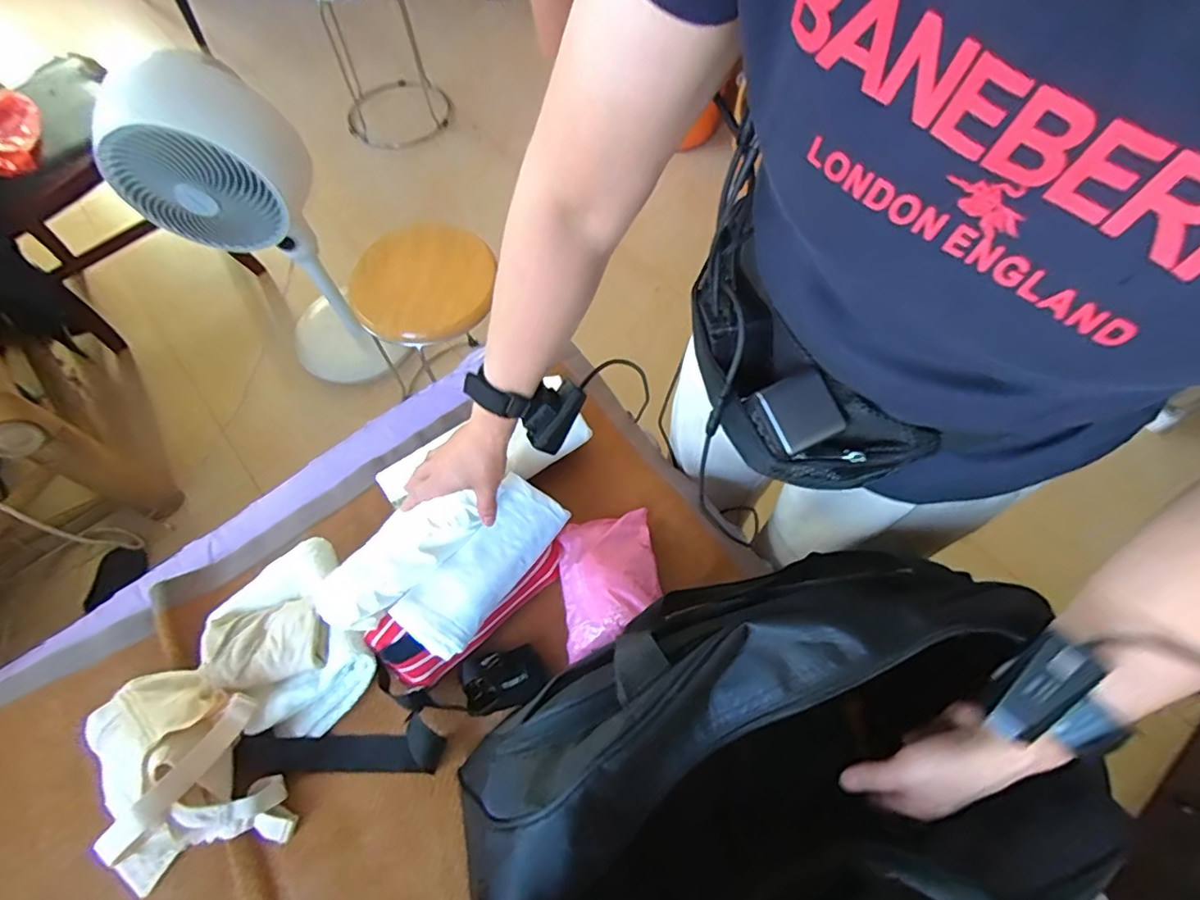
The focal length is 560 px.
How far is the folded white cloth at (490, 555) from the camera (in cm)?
65.2
